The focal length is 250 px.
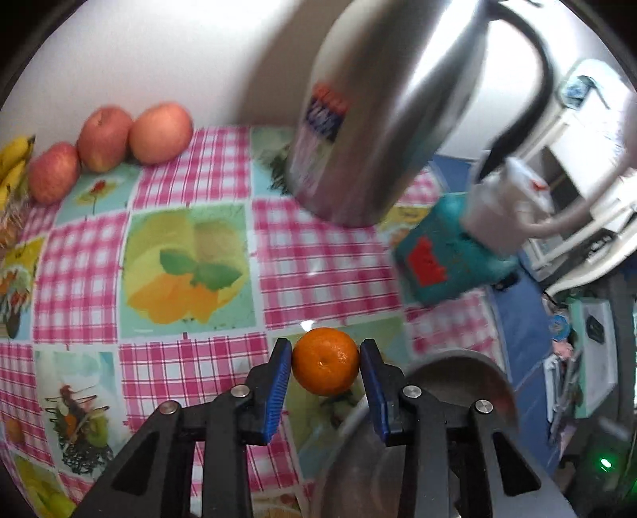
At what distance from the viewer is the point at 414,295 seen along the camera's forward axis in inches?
8.84

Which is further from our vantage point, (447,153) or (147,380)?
(447,153)

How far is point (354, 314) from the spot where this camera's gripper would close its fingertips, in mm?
74

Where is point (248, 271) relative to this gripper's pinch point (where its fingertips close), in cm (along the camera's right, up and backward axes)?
(-5.8, 4.2, -5.6)

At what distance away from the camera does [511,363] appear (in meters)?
0.232

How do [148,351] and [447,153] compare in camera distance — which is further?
[447,153]

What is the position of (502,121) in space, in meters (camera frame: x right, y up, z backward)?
(0.341, 0.302, -0.293)

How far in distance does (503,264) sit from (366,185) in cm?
13.0

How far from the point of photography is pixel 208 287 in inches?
6.79

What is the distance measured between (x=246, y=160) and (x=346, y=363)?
22.8 cm

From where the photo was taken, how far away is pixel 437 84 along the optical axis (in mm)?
105

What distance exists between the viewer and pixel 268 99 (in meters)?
0.231

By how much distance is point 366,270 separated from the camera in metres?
0.218

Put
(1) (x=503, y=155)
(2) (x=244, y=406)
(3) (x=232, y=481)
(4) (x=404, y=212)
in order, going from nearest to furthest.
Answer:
(3) (x=232, y=481) < (2) (x=244, y=406) < (1) (x=503, y=155) < (4) (x=404, y=212)

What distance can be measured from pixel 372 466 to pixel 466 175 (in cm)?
46.1

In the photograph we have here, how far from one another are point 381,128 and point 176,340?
0.207 metres

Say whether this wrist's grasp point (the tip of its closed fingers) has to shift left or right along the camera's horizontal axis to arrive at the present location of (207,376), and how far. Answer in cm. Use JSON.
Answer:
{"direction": "left", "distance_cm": 8.1}

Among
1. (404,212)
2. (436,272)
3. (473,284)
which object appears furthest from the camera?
(404,212)

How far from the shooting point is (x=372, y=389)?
0.085 metres

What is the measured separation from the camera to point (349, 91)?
0.120m

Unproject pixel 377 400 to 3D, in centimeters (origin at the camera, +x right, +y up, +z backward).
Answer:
(1.9, -4.1, -7.6)

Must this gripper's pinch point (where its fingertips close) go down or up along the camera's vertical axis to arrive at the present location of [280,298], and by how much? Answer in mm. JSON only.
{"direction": "up", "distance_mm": 21}

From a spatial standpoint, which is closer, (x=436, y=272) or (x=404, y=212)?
(x=436, y=272)

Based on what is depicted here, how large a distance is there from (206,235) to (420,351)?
0.214 metres

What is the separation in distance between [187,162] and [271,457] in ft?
0.936

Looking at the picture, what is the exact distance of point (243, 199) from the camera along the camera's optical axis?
21.1 centimetres

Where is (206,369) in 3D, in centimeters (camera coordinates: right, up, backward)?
(-8.3, -6.3, -15.2)
